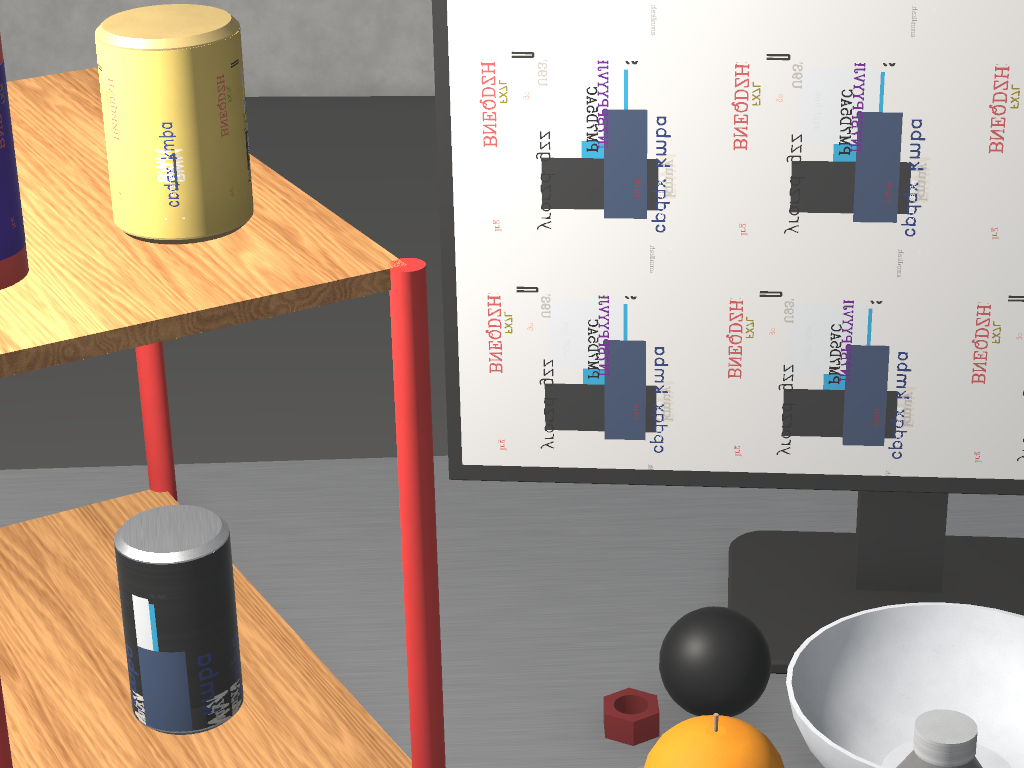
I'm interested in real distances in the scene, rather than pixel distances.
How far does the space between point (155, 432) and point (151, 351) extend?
0.062m

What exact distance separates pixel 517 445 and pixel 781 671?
0.218 metres

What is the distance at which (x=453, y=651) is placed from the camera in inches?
54.84

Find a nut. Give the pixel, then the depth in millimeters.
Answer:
(631, 716), 1292 millimeters

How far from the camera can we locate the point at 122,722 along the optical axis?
4.285 feet

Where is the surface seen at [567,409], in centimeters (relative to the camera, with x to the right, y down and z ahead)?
(3.5, 1.6, 138.7)

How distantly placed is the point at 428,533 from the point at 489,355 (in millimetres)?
229

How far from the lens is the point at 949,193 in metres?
1.303

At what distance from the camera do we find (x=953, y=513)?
1.545 m

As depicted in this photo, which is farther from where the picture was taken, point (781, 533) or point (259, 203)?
point (781, 533)

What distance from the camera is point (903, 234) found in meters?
1.316

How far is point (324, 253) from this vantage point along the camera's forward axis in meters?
1.131

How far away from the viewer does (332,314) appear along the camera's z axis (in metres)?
3.502

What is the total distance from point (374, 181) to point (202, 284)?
9.816 feet

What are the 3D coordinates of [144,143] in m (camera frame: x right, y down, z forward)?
(-0.187, -0.122, 1.121)

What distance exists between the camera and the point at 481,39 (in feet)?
4.235

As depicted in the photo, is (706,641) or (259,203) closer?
(259,203)

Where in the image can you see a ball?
[715,662]

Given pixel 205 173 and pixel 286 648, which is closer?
pixel 205 173
